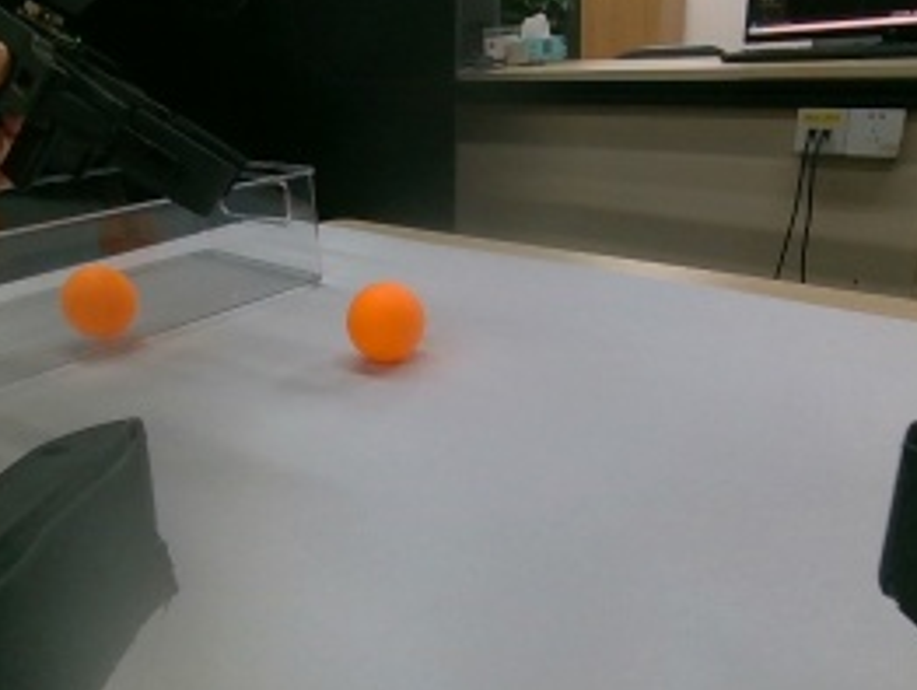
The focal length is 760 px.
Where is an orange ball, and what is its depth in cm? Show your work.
Pixel: (390, 316)
Endpoints: (357, 293), (412, 347)
Size in the image = √((412 − 357)² + (347 − 293)²) = 77 px
Real size ≈ 3.8 cm
Distance from the camera = focal length × real size ÷ size in the image = 760 × 3.8 ÷ 77 = 37.5 cm
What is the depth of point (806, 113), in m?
1.392
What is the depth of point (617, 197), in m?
1.727
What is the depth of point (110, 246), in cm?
40.3
